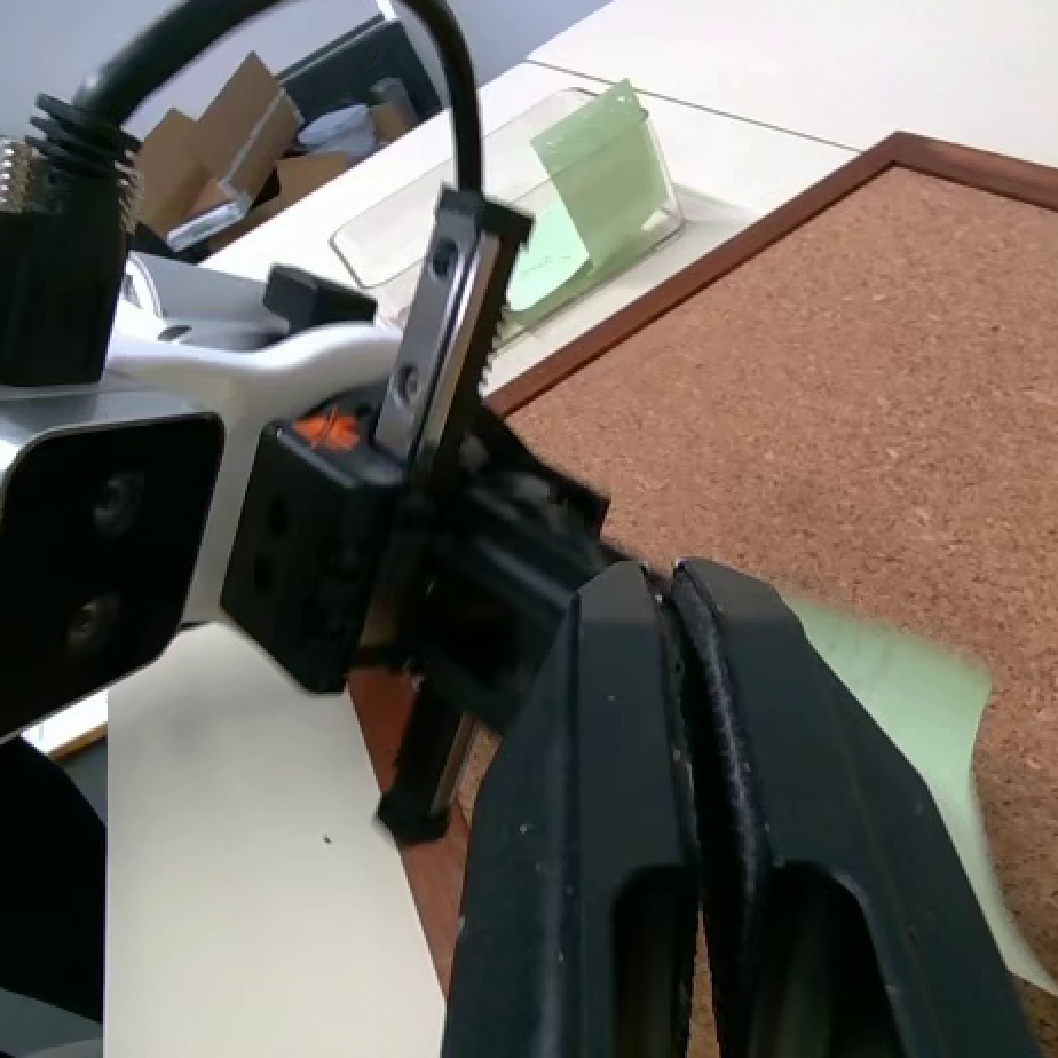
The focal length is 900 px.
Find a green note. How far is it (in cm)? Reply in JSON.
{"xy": [601, 163], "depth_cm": 38.9}
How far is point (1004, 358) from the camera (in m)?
0.257
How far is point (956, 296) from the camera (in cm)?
28.6
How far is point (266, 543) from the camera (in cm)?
13.7
